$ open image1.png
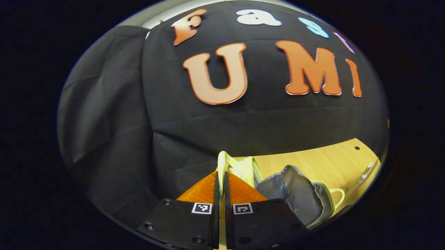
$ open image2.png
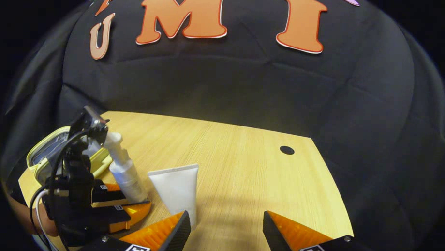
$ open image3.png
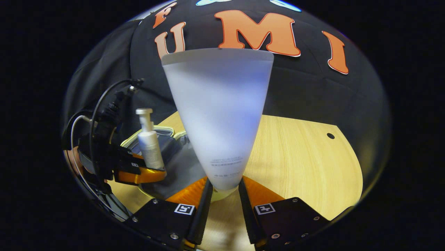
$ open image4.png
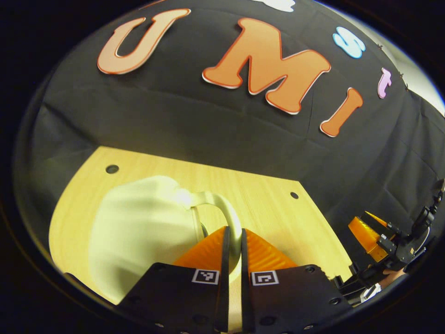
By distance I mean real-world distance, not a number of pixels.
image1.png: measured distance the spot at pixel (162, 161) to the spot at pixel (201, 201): 69.5 centimetres
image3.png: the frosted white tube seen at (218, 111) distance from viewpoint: 5.5 centimetres
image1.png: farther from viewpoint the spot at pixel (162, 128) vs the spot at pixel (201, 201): the spot at pixel (162, 128)
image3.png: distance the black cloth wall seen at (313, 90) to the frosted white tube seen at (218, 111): 53.4 centimetres
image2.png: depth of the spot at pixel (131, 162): 20.2 centimetres
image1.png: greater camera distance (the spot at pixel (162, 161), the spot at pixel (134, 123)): the spot at pixel (162, 161)
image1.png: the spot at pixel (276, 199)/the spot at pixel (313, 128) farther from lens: the spot at pixel (313, 128)
